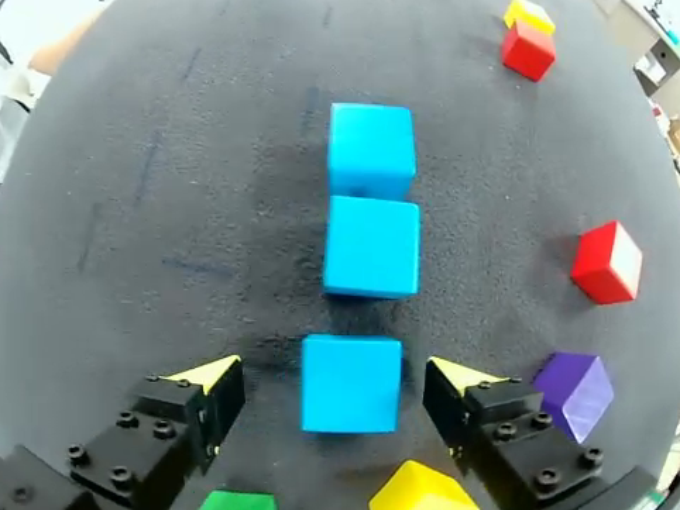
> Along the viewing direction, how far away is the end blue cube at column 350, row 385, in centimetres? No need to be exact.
Around 8 cm.
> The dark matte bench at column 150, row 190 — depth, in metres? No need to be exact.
Estimated at 0.13 m.
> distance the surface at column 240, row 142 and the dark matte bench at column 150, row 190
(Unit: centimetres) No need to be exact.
Close to 5 cm.
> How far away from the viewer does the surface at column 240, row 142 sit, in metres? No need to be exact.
0.13 m or so.
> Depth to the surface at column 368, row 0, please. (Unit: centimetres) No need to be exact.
16 cm from the camera.
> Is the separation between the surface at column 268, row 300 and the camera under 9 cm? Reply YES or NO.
NO
